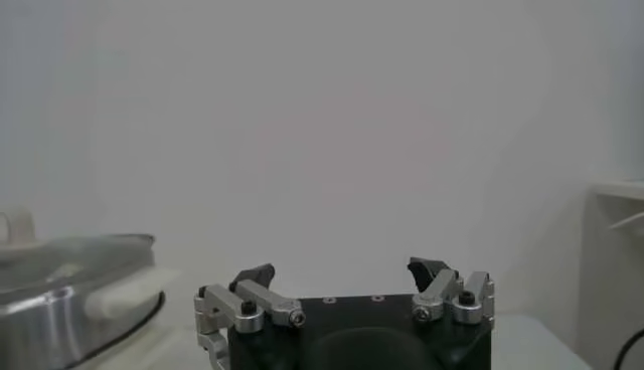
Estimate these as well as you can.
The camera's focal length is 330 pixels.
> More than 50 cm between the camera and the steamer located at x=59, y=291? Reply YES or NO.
NO
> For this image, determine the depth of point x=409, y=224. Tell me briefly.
Its depth is about 60.8 cm.
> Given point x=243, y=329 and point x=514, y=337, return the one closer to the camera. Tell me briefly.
Point x=243, y=329, it seems.
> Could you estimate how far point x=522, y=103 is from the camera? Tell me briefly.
Depth: 57.6 cm.
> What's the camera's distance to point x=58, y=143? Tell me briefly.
62.6 cm, roughly.
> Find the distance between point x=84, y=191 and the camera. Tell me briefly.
Roughly 63.6 cm.
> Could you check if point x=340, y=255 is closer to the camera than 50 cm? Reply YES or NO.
NO
